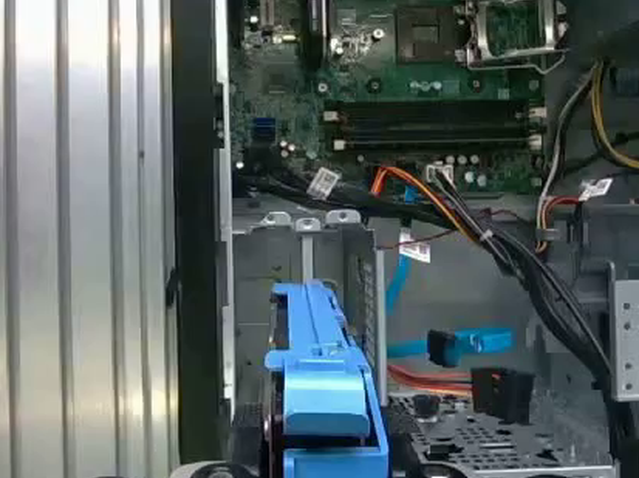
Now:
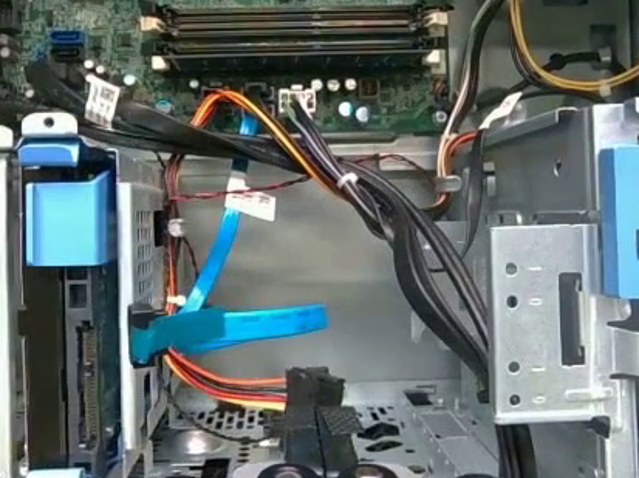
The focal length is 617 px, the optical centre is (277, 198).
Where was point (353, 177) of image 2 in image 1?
[490, 233]
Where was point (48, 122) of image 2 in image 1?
[342, 216]
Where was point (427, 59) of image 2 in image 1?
[531, 142]
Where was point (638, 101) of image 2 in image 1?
out of view
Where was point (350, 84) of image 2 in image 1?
[474, 159]
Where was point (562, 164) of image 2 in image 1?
out of view
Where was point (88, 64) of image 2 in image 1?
[283, 143]
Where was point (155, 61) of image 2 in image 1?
[336, 144]
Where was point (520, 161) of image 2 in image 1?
[611, 226]
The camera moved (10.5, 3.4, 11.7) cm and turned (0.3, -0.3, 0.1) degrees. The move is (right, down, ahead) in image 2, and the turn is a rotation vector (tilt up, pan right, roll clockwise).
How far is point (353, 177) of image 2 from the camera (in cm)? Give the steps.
Same point in image 1: (490, 233)
Lens distortion: small
Corrected for the turn = (490, 233) rotated by (-0.3, 0.3, -0.1) degrees = (494, 236)
Shift in x = 494 - 353 = 141 px
Pixels from centre = 494 - 277 = 217 px
Depth = (focal length * move right - pixels from centre * move ahead) / shift = (617 * 10.5 - 217 * 11.7) / 141 = (6478.5 - 2538.9) / 141 = 3939.6 / 141 = 27.9 cm
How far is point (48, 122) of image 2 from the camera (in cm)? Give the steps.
Same point in image 1: (342, 216)
Lens distortion: small
Corrected for the turn = (342, 216) rotated by (-0.3, 0.3, -0.1) degrees = (345, 219)
Shift in x = 345 - 48 = 297 px
Pixels from centre = 345 - 277 = 68 px
Depth = (focal length * move right - pixels from centre * move ahead) / shift = (617 * 10.5 - 68 * 11.7) / 297 = (6478.5 - 795.6) / 297 = 5682.9 / 297 = 19.1 cm
